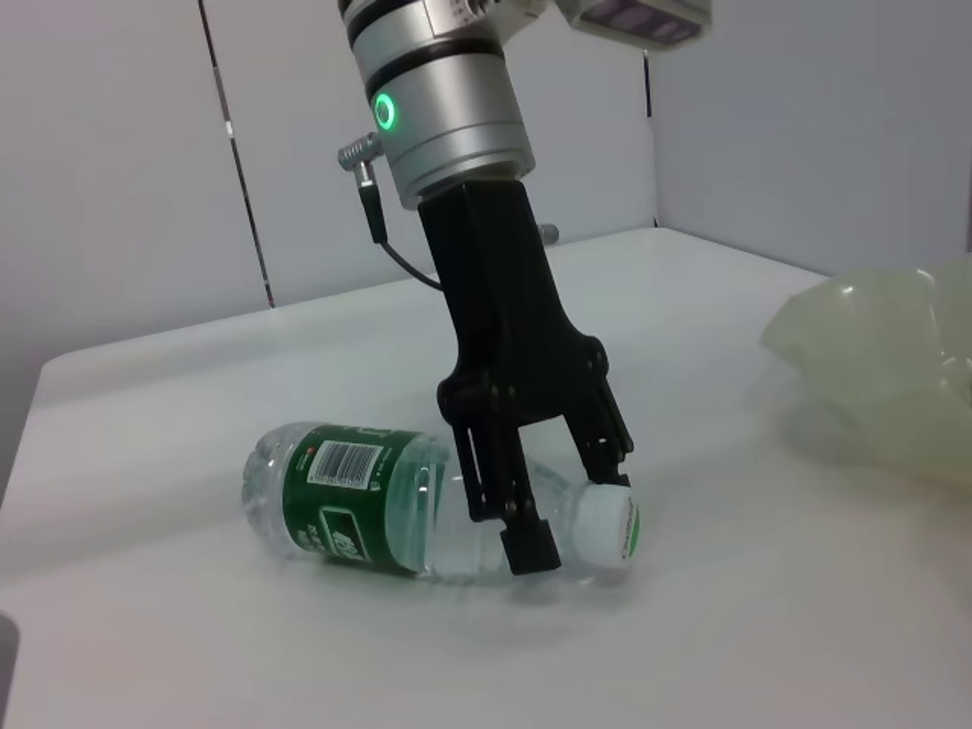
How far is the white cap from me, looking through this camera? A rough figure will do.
approx. 36 cm
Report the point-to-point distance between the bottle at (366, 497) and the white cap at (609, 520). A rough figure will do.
approx. 10 cm
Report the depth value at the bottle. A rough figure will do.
approx. 39 cm
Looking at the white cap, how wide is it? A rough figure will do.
approx. 3 cm
